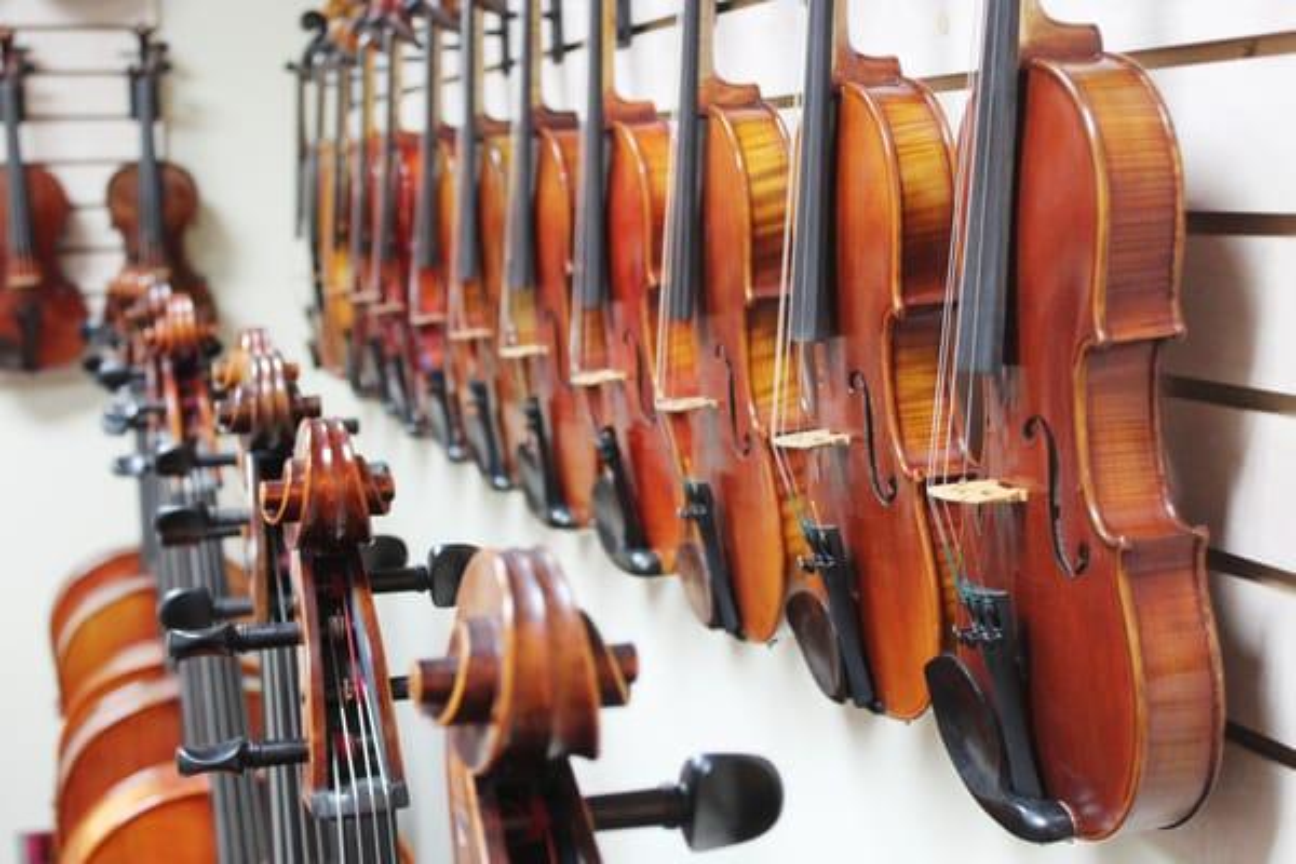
> Which of the two, pixel x=582, y=711 or the violin body located at x=1098, y=459, is further from the camera? Reply in plain English.
In terms of distance to the camera, between pixel x=582, y=711 and the violin body located at x=1098, y=459 the larger belongs to the violin body located at x=1098, y=459.
> For this image, is pixel x=1256, y=560 less than 20 inches away from the camera? (yes/no)
no
> camera to pixel x=996, y=595 distance pls
Answer in inches. Reply in plain English.
Pixel x=996, y=595 lies at roughly 43.7 inches from the camera.
> Let me check the distance from pixel x=942, y=297 to the violin body located at x=1098, y=459. Answer in inches. Reply in plain English.
Pixel x=942, y=297 and the violin body located at x=1098, y=459 sit about 6.1 inches from each other.
> distance camera pixel x=942, y=297
Answer in inches. Reply in plain English.
Pixel x=942, y=297 is at a depth of 46.4 inches.
> distance from pixel x=1256, y=560 to pixel x=996, y=595, in inches? Reply in plain English.
The real-world distance between pixel x=1256, y=560 and pixel x=996, y=595 is approximately 4.4 inches.
